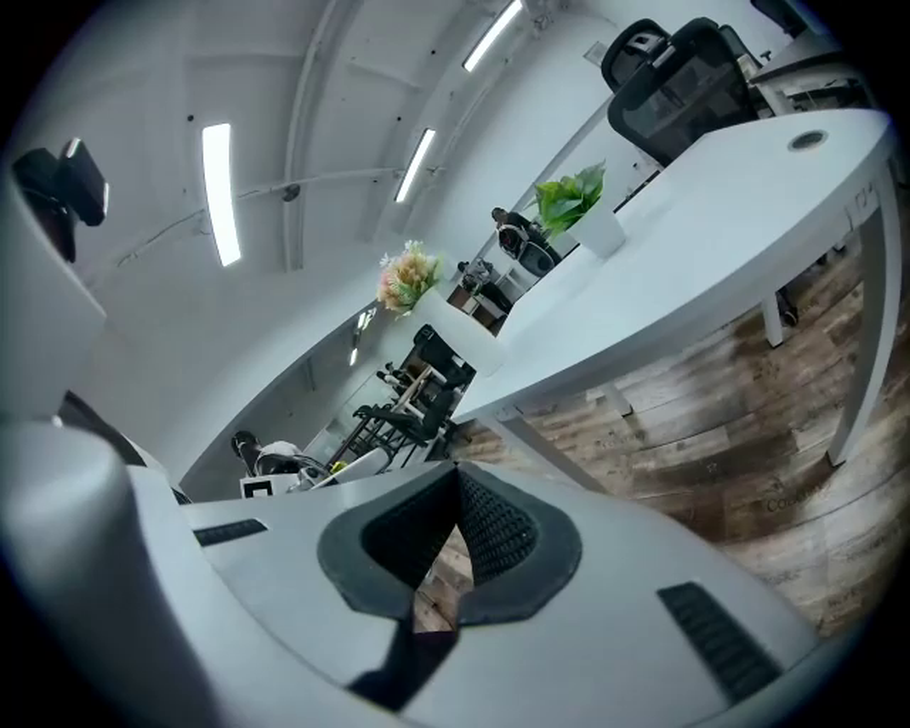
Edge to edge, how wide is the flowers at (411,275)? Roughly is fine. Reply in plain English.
The breadth of the flowers at (411,275) is about 15 cm.
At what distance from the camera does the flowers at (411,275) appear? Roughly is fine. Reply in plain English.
In camera coordinates, the flowers at (411,275) has a depth of 44 cm.
